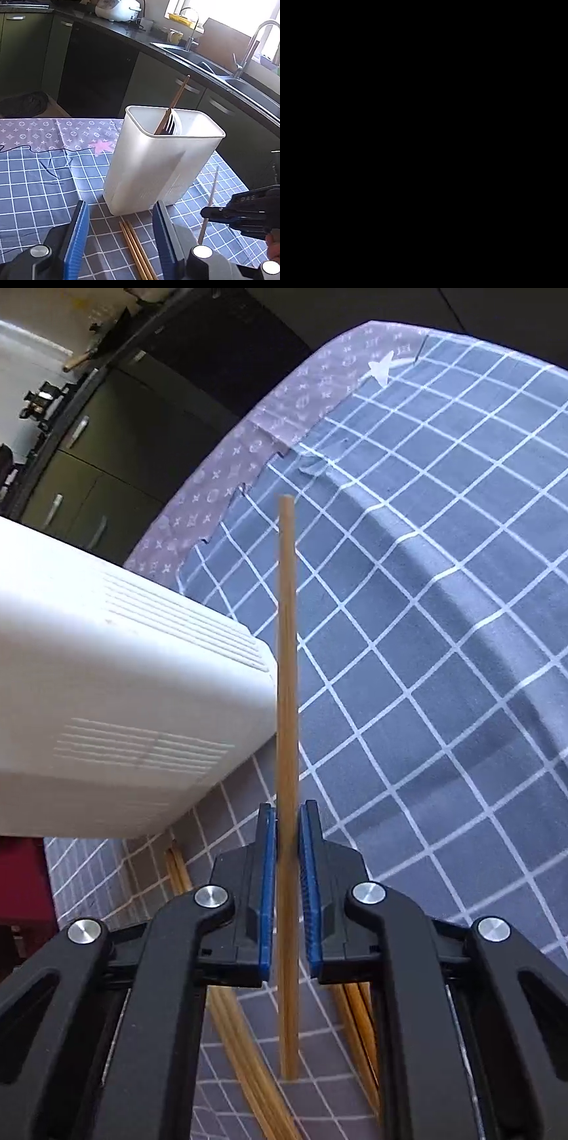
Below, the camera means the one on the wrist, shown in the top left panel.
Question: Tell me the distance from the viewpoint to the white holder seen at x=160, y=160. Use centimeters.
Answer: 28.7 cm

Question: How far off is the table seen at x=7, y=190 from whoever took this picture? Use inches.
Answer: 12.0 in

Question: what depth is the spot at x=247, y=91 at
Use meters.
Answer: 1.208 m

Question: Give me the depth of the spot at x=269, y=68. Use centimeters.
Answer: 124.2 cm

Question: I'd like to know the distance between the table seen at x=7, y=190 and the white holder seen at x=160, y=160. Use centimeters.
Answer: 23.0 cm

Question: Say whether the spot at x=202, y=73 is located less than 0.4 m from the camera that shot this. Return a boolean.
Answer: false

